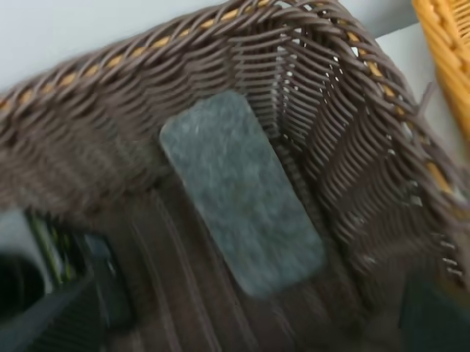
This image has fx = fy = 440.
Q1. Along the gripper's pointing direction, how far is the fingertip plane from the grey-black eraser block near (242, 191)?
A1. 144 mm ahead.

